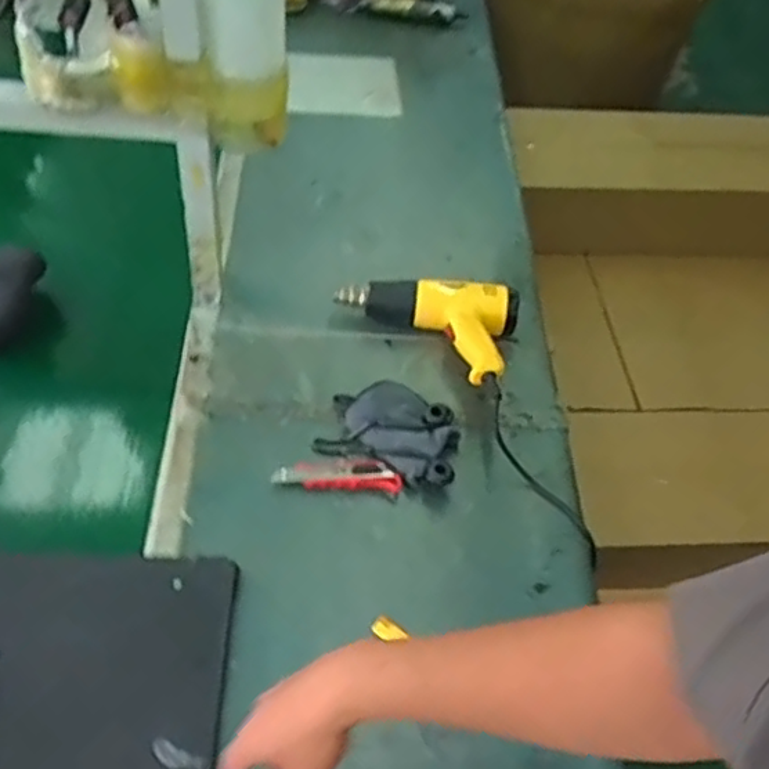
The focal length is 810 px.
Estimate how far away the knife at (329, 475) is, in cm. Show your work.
Opposite edges: (271, 475), (404, 486)
Physical size across the line of sight ≈ 16.9 cm
Apparent size = √((404 - 271)² + (486 - 475)²) = 133 px
Depth = focal length · physical size / apparent size = 810 · 16.9 / 133 = 102.9 cm
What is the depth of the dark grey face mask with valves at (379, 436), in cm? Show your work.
Opposite edges: (332, 401), (458, 448)
Physical size across the line of sight ≈ 17.7 cm
Apparent size = √((458 - 332)² + (448 - 401)²) = 134 px
Depth = focal length · physical size / apparent size = 810 · 17.7 / 134 = 107.0 cm
